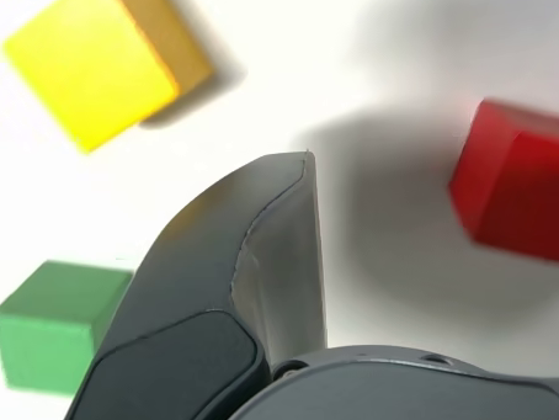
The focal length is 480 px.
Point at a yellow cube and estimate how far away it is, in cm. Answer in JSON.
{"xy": [107, 56], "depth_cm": 13.8}
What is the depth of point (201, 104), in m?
0.184
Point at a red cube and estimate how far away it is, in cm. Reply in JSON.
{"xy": [541, 182], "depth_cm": 14.6}
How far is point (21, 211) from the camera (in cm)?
20.9
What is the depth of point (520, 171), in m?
0.145
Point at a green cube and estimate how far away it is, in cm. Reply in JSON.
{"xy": [51, 323], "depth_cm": 18.4}
